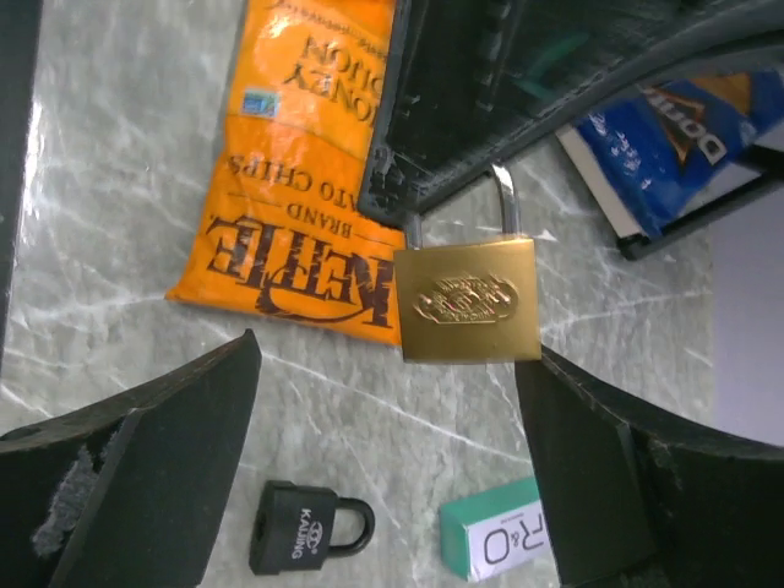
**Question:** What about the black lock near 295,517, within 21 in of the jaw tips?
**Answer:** Yes

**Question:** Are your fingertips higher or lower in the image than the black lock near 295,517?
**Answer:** Higher

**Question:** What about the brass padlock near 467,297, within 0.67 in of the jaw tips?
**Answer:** No

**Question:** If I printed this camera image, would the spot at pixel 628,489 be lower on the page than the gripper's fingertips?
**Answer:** Yes

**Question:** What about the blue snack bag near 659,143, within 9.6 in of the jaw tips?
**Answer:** No

